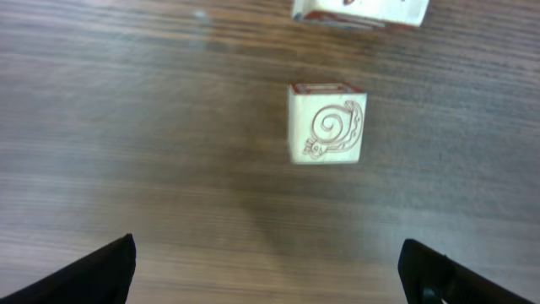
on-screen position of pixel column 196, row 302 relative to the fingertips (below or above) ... below
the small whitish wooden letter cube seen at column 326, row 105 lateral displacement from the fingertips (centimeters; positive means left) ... -2.4
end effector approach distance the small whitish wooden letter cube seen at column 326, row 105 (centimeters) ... 3.8
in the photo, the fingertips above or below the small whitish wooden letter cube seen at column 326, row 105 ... below
